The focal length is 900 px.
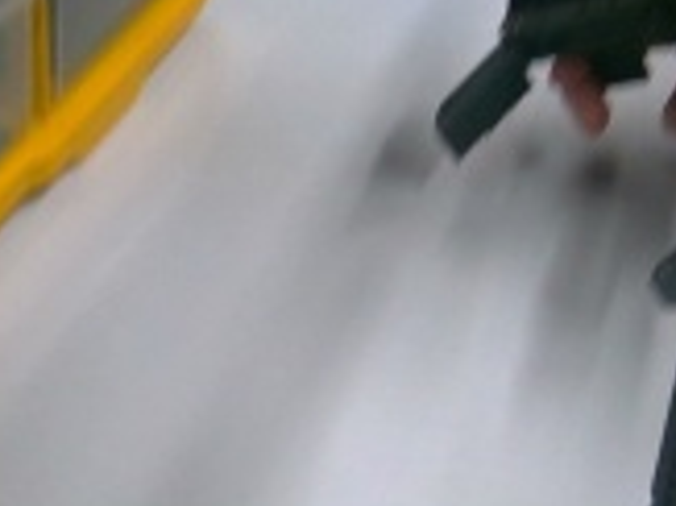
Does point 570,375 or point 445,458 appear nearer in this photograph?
point 445,458

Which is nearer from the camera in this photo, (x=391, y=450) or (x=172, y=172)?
(x=391, y=450)

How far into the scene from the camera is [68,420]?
0.269 meters

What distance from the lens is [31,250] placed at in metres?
0.315

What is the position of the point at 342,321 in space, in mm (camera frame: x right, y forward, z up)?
(0, 324, -24)

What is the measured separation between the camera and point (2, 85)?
28.6 cm

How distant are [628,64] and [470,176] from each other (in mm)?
72

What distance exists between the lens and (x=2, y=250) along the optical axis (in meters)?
0.311

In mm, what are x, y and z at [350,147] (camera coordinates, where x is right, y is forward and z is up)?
(3, 392, 44)

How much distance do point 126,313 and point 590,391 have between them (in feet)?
0.520

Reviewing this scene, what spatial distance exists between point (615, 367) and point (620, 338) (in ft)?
0.046

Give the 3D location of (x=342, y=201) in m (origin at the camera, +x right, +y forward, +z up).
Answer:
(0.000, 0.368, 0.020)

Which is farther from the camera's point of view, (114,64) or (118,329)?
(114,64)

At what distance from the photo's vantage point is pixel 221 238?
340 mm

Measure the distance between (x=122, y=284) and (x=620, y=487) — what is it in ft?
0.568

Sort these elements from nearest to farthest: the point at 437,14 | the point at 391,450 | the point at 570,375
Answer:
1. the point at 391,450
2. the point at 570,375
3. the point at 437,14

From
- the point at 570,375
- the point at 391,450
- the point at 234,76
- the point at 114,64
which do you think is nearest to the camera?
the point at 391,450

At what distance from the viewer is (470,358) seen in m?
0.325

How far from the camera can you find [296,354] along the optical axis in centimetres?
30.9

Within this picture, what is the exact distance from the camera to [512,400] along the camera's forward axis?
31.6 centimetres

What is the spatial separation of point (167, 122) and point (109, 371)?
0.135 m

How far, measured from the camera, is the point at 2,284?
300 millimetres

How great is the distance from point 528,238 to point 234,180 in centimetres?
11.6
